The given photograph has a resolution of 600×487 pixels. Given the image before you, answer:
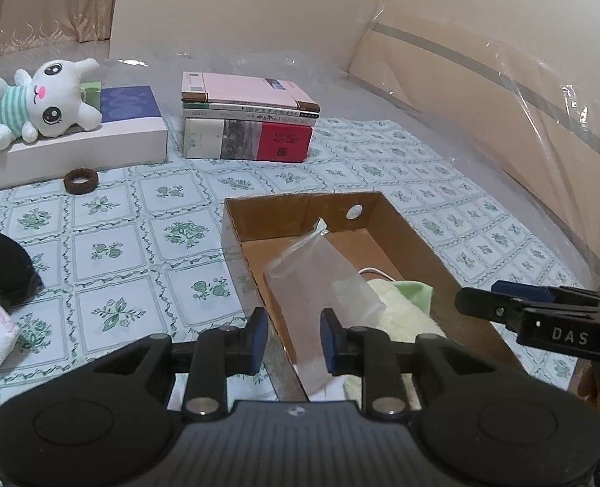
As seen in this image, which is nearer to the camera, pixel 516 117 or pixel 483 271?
pixel 483 271

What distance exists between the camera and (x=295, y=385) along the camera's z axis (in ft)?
0.659

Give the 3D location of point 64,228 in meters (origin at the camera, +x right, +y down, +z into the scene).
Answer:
(-0.284, -0.017, 0.307)

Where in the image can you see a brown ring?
(80, 180)

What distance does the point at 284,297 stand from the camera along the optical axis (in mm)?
295

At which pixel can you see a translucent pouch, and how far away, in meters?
(316, 275), 0.288 meters

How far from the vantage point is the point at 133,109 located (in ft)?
1.505

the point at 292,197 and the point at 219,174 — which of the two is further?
the point at 219,174

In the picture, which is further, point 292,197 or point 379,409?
point 292,197

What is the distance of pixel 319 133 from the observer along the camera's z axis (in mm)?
704

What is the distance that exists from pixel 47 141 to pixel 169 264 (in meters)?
0.279

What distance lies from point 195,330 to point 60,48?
177.4 cm

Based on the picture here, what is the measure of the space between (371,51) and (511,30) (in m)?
0.758

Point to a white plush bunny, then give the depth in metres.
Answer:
[49, 100], 0.303 metres

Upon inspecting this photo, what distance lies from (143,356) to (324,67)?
165.3 centimetres

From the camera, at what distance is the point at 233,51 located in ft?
3.885

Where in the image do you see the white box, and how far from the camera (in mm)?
(70, 150), 353 mm

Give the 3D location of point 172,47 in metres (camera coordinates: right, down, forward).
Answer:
(-0.515, -0.791, 1.036)

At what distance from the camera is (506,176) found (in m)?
0.951

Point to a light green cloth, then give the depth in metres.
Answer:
[417,289], 0.285 metres

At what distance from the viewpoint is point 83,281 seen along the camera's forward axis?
27.0 cm

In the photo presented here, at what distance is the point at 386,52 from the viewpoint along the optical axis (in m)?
1.344

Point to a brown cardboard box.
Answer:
[406,227]
